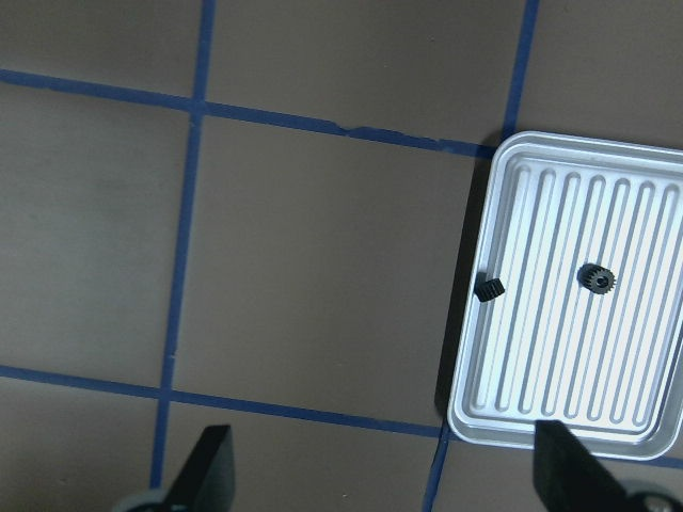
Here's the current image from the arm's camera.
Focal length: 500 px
* **sideways alignment to the bearing gear at (599,278):** right by 0.20 meters
* **TCP lateral offset to the tray at (555,352):** right by 0.17 meters
* **the tray at (555,352) distance along gripper axis:** 0.26 meters
